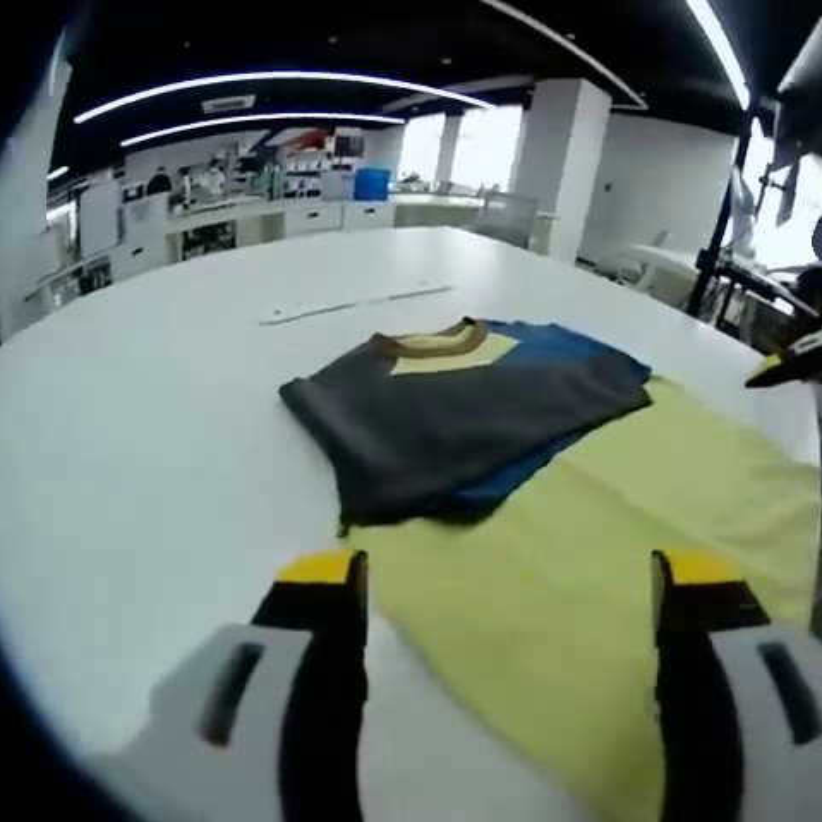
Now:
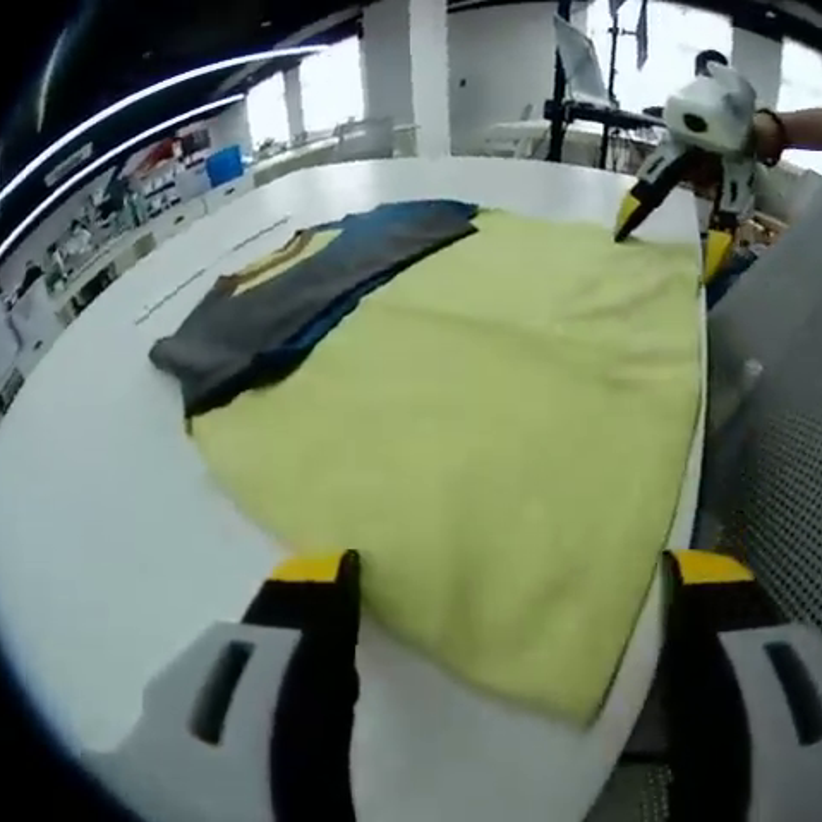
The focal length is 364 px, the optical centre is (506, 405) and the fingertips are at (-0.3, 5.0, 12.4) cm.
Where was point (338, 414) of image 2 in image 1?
[536, 596]
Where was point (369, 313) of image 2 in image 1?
[558, 473]
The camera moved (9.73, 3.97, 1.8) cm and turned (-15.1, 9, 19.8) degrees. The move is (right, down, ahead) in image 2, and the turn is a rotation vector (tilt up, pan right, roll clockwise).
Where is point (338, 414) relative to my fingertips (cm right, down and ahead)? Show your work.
Same point in image 1: (536, 596)
Lens distortion: too large to triangulate
Depth by eye ≈ 16.9 cm
Right of the camera ≈ -8.4 cm
Down from the camera ≈ 0.5 cm
From the fingertips = (right, down, depth) − fingertips = (-8.4, 0.5, 16.9) − (-0.3, 5.0, 12.4) = (-8.1, -4.5, 4.5) cm
Is that point where the fingertips would close? no
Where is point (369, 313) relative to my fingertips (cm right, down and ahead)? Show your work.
Same point in image 1: (558, 473)
Lens distortion: too large to triangulate
Depth by eye ≈ 23.1 cm
Right of the camera ≈ -9.4 cm
Down from the camera ≈ -6.3 cm
From the fingertips = (right, down, depth) − fingertips = (-9.4, -6.3, 23.1) − (-0.3, 5.0, 12.4) = (-9.1, -11.3, 10.7) cm
Is that point where the fingertips would close? no
